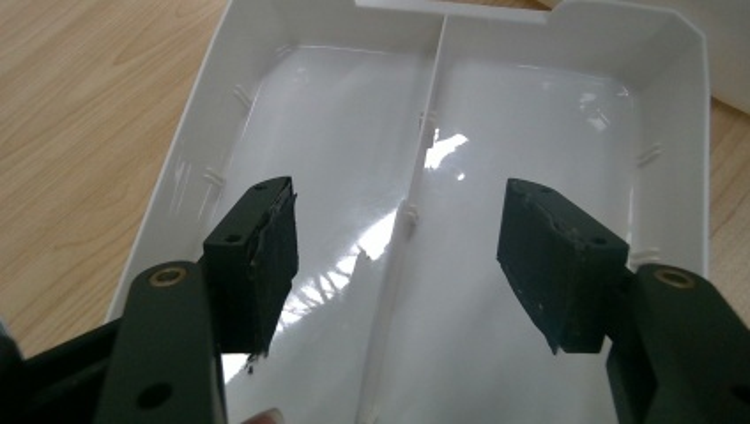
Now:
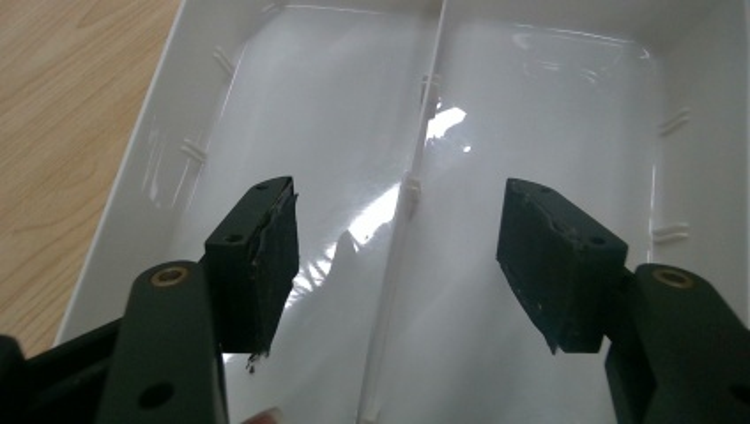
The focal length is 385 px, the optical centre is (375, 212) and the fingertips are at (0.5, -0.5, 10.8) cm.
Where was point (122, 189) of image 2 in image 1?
[155, 211]
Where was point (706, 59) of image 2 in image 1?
[675, 99]
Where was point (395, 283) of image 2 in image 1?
[393, 298]
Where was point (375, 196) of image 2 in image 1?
[377, 220]
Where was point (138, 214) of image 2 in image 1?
[167, 234]
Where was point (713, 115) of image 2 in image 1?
[680, 150]
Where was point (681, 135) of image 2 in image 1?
[655, 166]
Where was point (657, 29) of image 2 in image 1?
[634, 69]
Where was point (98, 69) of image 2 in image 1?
[130, 102]
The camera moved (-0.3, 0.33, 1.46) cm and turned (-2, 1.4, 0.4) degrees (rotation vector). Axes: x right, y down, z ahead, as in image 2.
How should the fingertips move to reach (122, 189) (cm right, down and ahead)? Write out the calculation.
Match in image 1: (155, 211)
Lens distortion: small
With the camera's turn undone = (155, 211) rotated by (2, -1.4, -0.4) degrees = (142, 199)
Disparity in x = 142 − 122 = 20 px
Pixels from centre = 142 − 375 = -233 px
Depth = (focal length × move right − pixels from centre × move ahead) / disparity = (385 × (-0.3) − (-233) × 1.46) / 20 = (-115.5 − (-340.18)) / 20 = 224.68 / 20 = 11.2 cm
Right of the camera = (x − centre x) × depth / focal length = (122 − 375) × 11.2 / 385 = -7.4 cm
Down from the camera = (y − centre y) × depth / focal length = (189 − 212) × 11.2 / 385 = -0.7 cm
Offset = (right, down, depth) − fingertips = (-7.4, -0.7, 11.2) − (0.5, -0.5, 10.8) = (-7.9, -0.2, 0.4) cm
Is that point where the fingertips would close? no
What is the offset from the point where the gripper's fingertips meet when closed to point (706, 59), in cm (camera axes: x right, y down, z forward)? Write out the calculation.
Match in image 1: (675, 99)
Lens distortion: small
With the camera's turn undone = (675, 99) rotated by (2, -1.4, -0.4) degrees = (662, 84)
Disparity in x = 662 − 706 = -44 px
Pixels from centre = 662 − 375 = 287 px
Depth = (focal length × move right − pixels from centre × move ahead) / disparity = (385 × (-0.3) − 287 × 1.46) / (-44) = (-115.5 − 419.02) / (-44) = -534.52 / (-44) = 12.1 cm
Right of the camera = (x − centre x) × depth / focal length = (706 − 375) × 12.1 / 385 = 10.4 cm
Down from the camera = (y − centre y) × depth / focal length = (59 − 212) × 12.1 / 385 = -4.8 cm
Offset = (right, down, depth) − fingertips = (10.4, -4.8, 12.1) − (0.5, -0.5, 10.8) = (9.9, -4.3, 1.3) cm
Is that point where the fingertips would close? no
